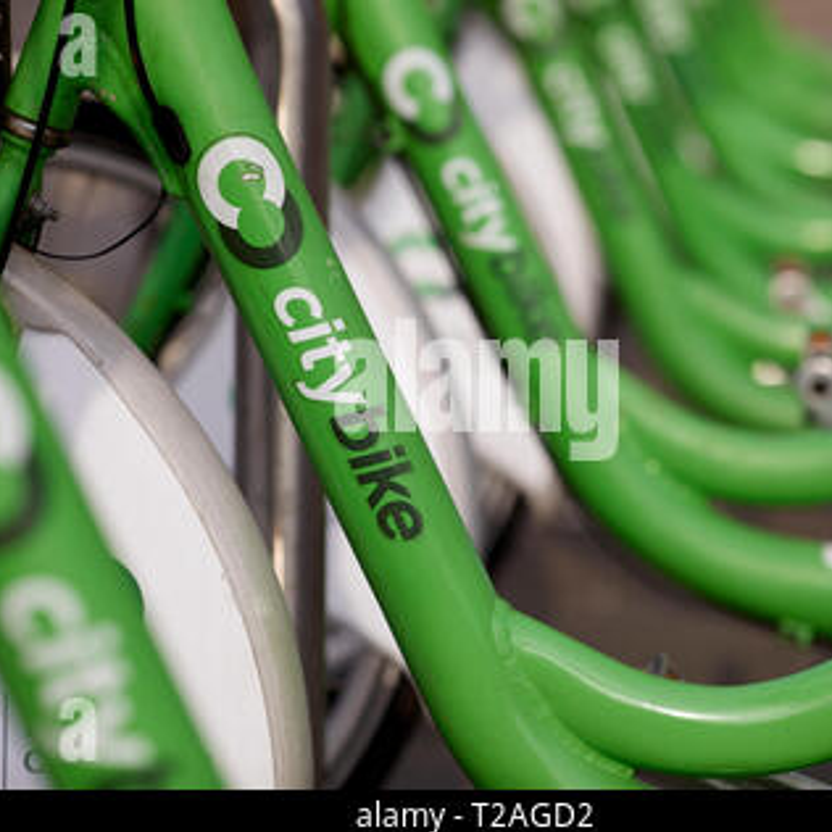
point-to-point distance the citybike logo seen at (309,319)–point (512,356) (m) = 0.39
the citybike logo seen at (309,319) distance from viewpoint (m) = 1.34
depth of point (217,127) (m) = 1.33
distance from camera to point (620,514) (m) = 1.76
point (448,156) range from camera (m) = 1.63
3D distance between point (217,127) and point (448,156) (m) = 0.33
